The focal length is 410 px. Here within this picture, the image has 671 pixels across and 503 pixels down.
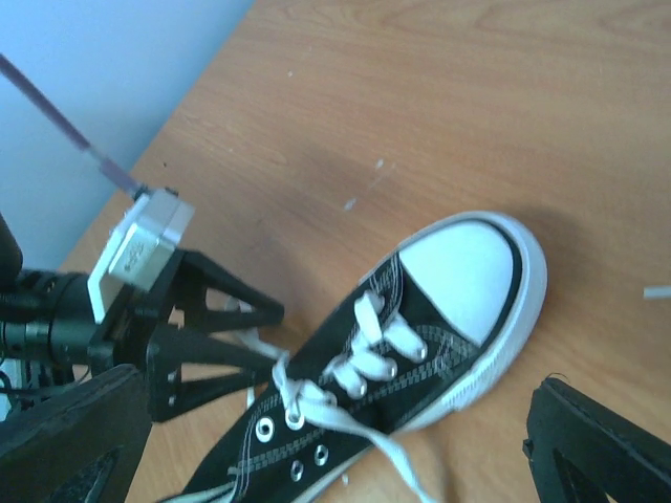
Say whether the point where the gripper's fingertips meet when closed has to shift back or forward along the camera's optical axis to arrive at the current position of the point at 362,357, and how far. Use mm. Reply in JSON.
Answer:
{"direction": "forward", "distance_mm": 98}

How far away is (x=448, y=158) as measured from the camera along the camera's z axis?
0.280 m

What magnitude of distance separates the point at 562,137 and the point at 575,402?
8.14 inches

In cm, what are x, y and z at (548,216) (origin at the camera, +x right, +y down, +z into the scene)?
(11.7, -1.9, 22.4)

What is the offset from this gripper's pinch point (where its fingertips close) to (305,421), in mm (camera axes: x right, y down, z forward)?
(-15, 47, 97)

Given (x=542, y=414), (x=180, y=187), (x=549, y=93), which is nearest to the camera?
(x=542, y=414)

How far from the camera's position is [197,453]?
0.302m

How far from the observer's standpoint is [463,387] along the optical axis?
186 millimetres

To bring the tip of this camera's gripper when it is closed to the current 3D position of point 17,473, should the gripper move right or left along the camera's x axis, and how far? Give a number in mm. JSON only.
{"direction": "left", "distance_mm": 47}

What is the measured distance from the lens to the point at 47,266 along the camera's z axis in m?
0.648

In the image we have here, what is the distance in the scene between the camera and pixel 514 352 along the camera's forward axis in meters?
0.187

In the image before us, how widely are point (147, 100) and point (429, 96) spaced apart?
1.609ft

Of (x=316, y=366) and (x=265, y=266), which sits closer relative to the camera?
(x=316, y=366)

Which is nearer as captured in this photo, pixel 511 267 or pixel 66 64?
pixel 511 267

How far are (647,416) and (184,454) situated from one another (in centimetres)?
29.5

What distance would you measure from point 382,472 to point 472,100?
0.809 ft

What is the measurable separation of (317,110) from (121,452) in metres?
0.357

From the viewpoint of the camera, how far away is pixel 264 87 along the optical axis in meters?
0.476

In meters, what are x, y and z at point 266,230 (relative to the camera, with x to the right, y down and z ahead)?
(-0.061, -0.018, 0.362)

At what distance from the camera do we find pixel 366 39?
39.5cm

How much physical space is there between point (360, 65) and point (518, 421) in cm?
32.5

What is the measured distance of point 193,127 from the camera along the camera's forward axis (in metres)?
0.546

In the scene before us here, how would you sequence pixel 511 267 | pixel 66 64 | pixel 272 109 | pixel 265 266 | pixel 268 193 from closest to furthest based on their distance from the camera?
pixel 511 267
pixel 265 266
pixel 268 193
pixel 272 109
pixel 66 64

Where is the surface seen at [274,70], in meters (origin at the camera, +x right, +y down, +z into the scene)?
(-0.073, -0.211, 0.480)

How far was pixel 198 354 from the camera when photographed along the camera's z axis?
232mm

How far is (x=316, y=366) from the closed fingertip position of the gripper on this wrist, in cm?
12.1

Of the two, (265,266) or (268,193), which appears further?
(268,193)
